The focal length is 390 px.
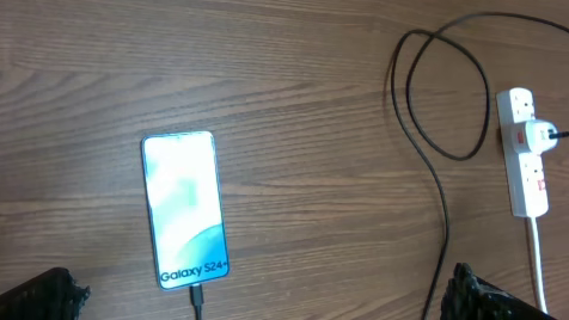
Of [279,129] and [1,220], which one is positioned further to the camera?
[279,129]

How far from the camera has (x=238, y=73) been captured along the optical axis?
0.450 metres

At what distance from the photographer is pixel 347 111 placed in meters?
0.516

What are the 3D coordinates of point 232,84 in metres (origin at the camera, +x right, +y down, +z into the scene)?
(-0.061, -0.088, 0.446)

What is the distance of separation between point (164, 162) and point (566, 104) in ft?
2.438

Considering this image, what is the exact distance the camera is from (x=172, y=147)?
401mm

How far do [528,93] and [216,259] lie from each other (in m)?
0.568

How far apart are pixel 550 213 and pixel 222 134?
600 millimetres

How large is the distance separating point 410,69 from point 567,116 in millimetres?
386

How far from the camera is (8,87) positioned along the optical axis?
1.136 feet

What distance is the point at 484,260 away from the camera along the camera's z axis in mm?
608

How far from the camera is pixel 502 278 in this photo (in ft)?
2.043

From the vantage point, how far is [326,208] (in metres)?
0.489

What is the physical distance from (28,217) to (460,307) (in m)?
0.376

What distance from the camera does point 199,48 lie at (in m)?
0.432

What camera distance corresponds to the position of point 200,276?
0.404m

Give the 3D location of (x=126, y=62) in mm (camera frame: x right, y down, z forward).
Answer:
(-165, -102, 395)

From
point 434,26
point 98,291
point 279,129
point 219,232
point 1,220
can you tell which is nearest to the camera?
point 1,220

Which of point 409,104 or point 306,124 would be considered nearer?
point 306,124

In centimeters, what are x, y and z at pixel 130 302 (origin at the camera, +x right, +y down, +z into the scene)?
(-15.3, 14.2, 38.0)

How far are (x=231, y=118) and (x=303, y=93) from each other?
10.2cm

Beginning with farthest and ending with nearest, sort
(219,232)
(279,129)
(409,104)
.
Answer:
(409,104) → (279,129) → (219,232)

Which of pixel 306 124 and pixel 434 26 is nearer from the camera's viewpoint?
pixel 306 124
